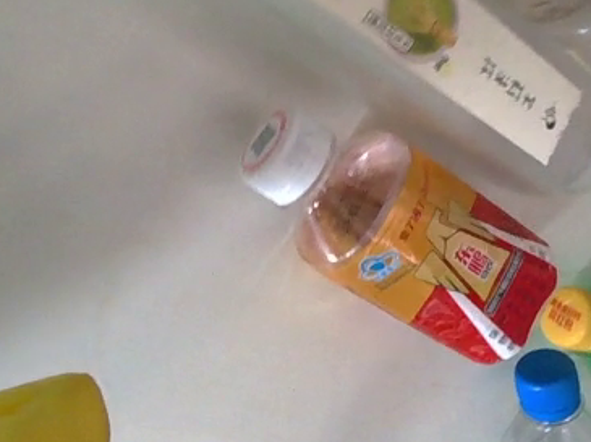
Question: Is the red-labelled bottle more than 7cm in width? Return JSON.
Answer: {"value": false}

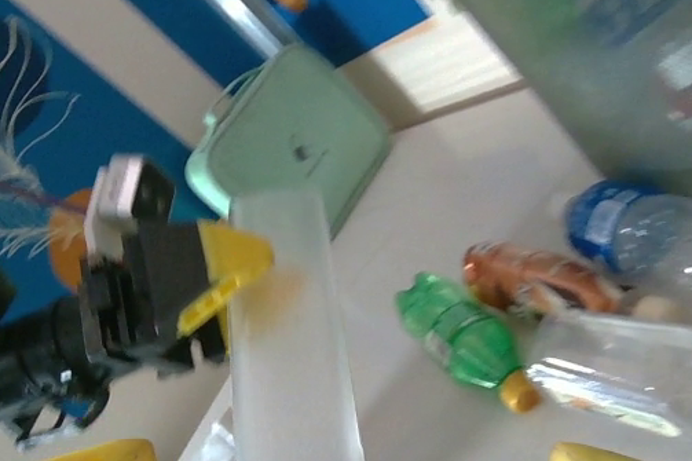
Question: Is the green bottle more than 2.9cm in width? Return JSON.
Answer: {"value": true}

